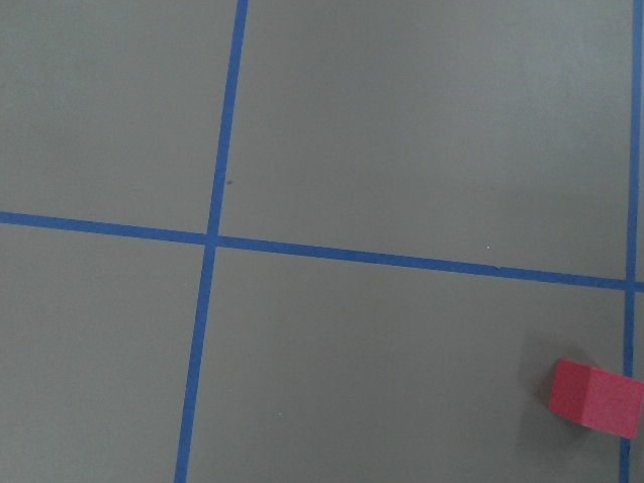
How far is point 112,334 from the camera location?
410 millimetres

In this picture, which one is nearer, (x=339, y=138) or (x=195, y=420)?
(x=195, y=420)

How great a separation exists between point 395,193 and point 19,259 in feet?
1.120

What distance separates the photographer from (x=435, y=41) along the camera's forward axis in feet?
1.513

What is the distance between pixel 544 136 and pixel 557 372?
0.226 m

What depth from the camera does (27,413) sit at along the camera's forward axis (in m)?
0.398

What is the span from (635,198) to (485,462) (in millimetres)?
294

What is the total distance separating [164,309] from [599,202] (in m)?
0.425

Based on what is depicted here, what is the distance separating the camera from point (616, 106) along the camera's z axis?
0.470 m

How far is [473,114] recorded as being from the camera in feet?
1.499

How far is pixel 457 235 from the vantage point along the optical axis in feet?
1.456

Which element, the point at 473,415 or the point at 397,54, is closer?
the point at 473,415

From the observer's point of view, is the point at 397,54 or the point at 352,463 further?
the point at 397,54

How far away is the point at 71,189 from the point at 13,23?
166 mm

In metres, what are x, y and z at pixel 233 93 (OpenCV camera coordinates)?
(-0.083, -0.139, 0.440)

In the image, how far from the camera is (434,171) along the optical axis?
1.470ft

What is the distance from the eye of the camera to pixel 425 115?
0.453 meters

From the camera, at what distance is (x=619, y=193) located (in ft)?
1.513

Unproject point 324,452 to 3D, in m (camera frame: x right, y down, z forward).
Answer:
(0.002, 0.187, 0.414)

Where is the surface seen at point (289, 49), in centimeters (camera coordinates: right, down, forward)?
(-3.1, -18.4, 44.8)

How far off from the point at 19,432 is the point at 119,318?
0.125 metres
